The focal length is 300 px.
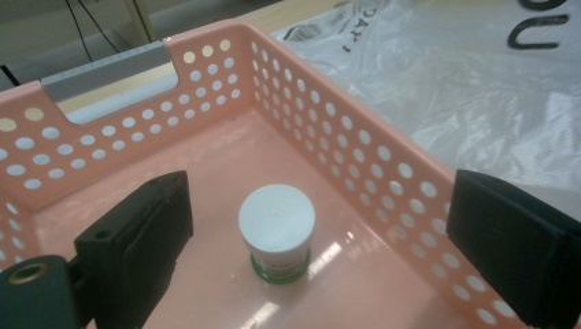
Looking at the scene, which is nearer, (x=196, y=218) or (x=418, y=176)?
(x=418, y=176)

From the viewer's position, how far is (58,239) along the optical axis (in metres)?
0.207

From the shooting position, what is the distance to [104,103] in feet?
0.967

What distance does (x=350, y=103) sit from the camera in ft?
0.562

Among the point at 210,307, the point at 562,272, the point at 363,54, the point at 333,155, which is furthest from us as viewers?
the point at 363,54

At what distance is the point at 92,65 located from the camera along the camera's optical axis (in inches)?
7.69

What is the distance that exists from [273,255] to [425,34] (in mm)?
314

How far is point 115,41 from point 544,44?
1699mm

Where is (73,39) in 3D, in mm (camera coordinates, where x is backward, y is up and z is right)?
(-1143, 487, -843)

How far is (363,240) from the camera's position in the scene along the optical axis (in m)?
0.205

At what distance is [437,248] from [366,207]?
0.173 feet

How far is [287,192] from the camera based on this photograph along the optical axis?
164 millimetres

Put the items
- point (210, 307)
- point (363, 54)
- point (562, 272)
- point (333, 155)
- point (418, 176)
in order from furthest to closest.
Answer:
point (363, 54) → point (333, 155) → point (210, 307) → point (418, 176) → point (562, 272)

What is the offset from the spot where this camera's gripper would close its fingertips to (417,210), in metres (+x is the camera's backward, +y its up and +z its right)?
(-0.051, -0.018, 0.061)

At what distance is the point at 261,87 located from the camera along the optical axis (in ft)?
0.831

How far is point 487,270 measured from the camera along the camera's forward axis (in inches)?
3.18

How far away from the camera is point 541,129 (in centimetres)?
25.7

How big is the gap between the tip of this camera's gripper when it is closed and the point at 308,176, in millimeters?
125

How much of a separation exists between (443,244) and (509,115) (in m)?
0.177

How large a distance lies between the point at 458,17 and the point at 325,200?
0.297 metres

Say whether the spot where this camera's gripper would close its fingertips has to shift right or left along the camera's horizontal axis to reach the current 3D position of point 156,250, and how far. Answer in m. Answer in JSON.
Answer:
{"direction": "left", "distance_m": 0.042}

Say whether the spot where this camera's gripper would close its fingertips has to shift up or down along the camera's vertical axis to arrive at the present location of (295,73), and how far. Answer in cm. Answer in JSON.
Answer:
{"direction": "up", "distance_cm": 7.0}

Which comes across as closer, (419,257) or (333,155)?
(419,257)

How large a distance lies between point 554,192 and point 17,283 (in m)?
0.303

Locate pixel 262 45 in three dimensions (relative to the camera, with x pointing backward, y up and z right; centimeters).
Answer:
(-22.2, 8.9, -2.1)

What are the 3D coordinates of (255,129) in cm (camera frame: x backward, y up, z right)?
(-26.9, 3.2, -3.2)

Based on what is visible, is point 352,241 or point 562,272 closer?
point 562,272
